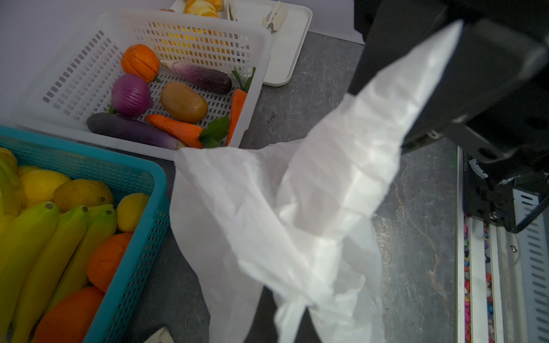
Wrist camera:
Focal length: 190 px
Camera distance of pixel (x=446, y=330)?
About 10.4 inches.
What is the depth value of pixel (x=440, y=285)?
About 11.2 inches.
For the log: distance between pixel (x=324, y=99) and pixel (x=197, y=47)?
About 11.0 inches.
